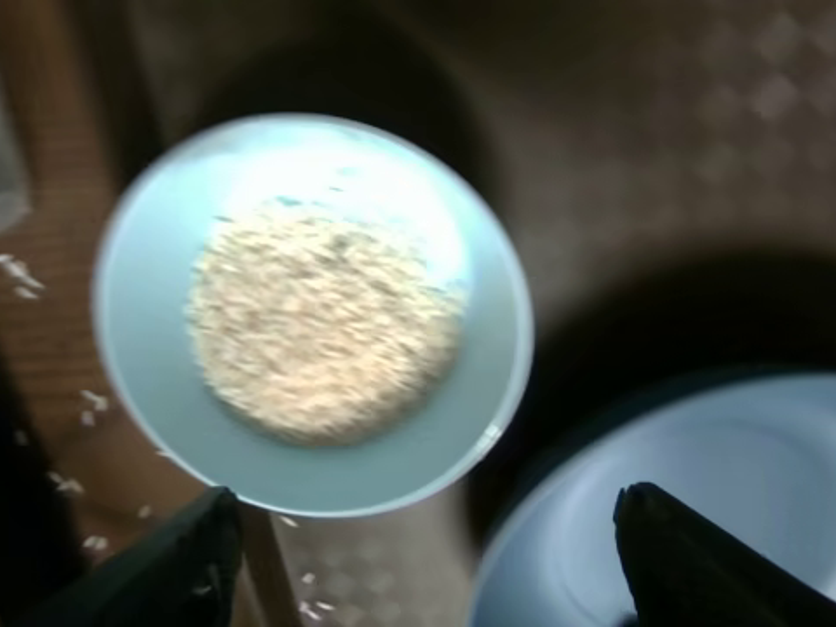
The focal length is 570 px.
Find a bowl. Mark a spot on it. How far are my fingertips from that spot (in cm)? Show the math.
Where the fingertips would meet: pixel (425, 513), depth ≈ 9.5 cm
Bowl: pixel (208, 175), depth ≈ 15.5 cm
Forward = object depth − fingertip depth = 15.5 − 9.5 = 6.0 cm
Right of the fingertips ≈ -6.0 cm
Down from the fingertips ≈ -7.2 cm
Total distance = √(forward² + right² + down²) = √(6.0² + (-6.0)² + (-7.2)²) = 11.1 cm
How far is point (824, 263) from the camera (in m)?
0.196
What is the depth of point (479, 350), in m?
0.184
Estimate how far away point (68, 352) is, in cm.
21.2
